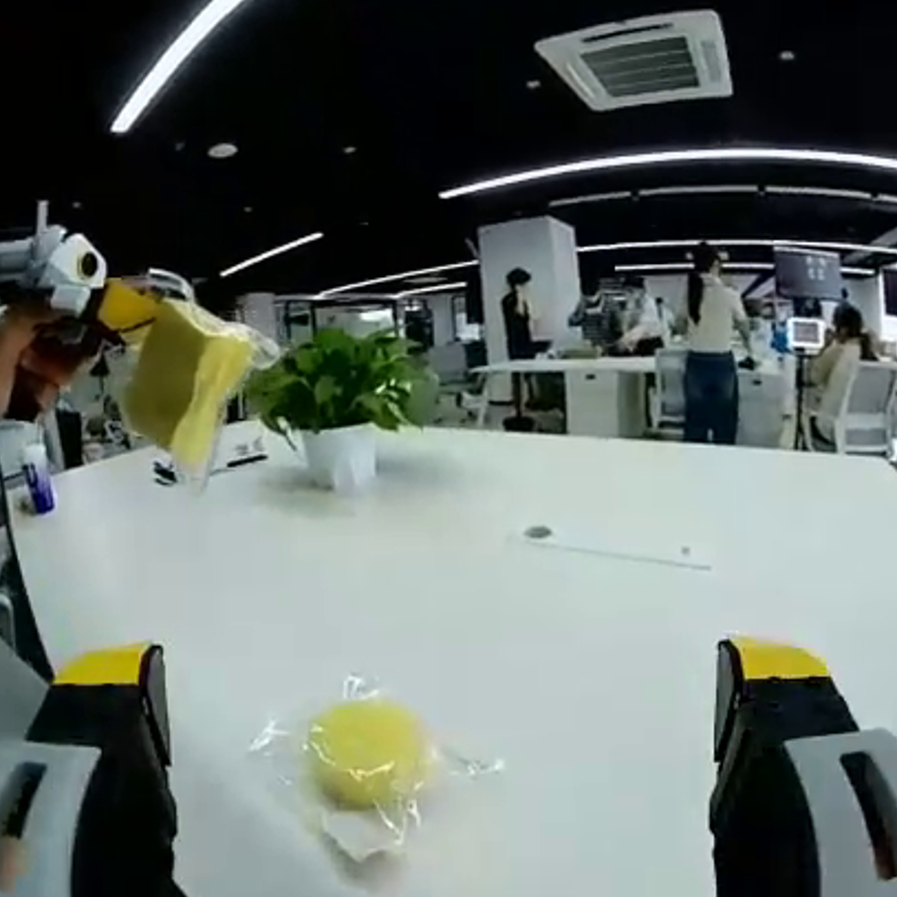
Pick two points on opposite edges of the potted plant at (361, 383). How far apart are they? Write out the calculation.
Real size ~ 27.3 cm
Opposite edges: (302, 436), (406, 344)
Size in pixels = sqrt((406 - 302)**2 + (436 - 344)**2) = 139 px
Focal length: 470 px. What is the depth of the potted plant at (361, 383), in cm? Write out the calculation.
Depth = focal length * real size / size in pixels = 470 * 27.3 / 139 = 92.3 cm
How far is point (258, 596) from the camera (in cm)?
52.1
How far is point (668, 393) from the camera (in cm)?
284.1
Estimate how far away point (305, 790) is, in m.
0.245
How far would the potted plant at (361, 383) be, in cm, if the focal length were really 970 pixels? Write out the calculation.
Depth = focal length * real size / size in pixels = 970 * 27.3 / 139 = 190.5 cm
